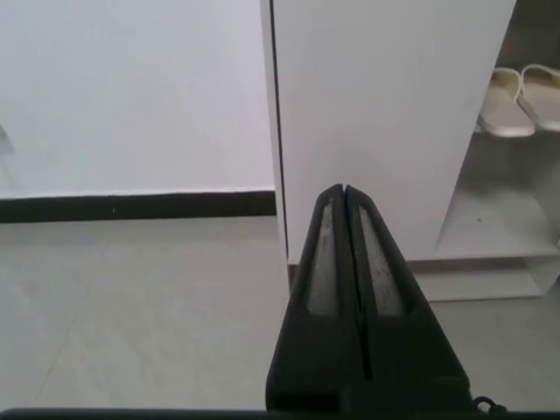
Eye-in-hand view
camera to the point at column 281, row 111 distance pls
0.406 m
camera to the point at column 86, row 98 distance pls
0.672 m
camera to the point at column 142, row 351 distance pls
0.629 m
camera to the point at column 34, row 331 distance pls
0.670 m
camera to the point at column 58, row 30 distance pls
0.605 m
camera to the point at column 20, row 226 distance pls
0.838 m
